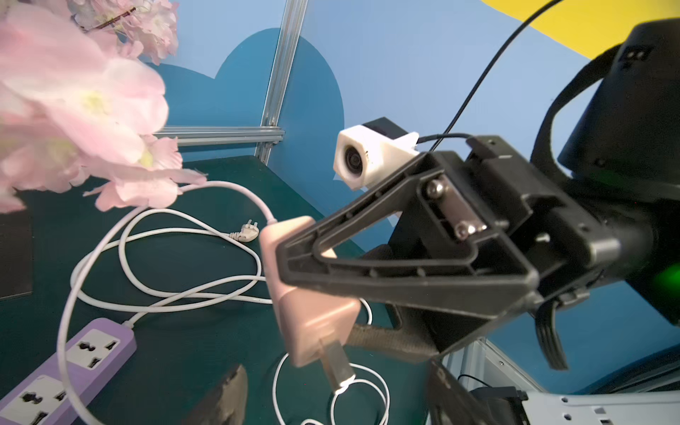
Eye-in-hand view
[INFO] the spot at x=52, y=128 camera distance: 0.076 m
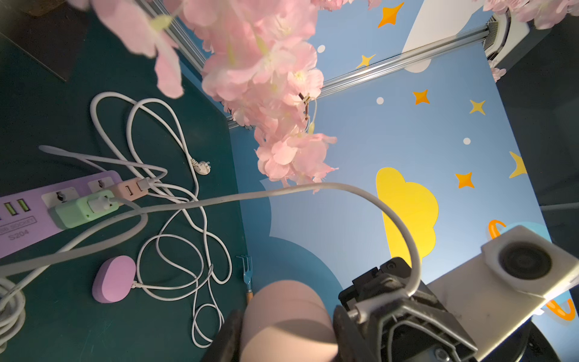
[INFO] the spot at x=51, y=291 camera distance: 0.228 m
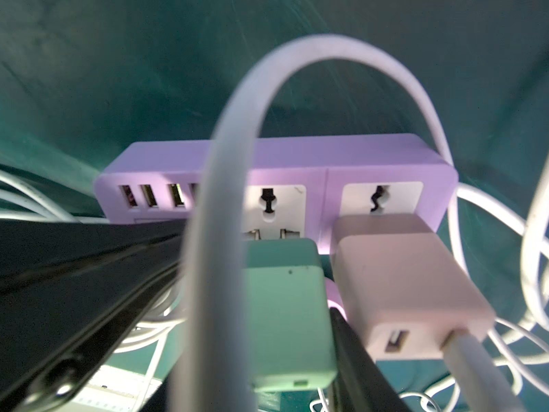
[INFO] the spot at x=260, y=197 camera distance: 0.100 m
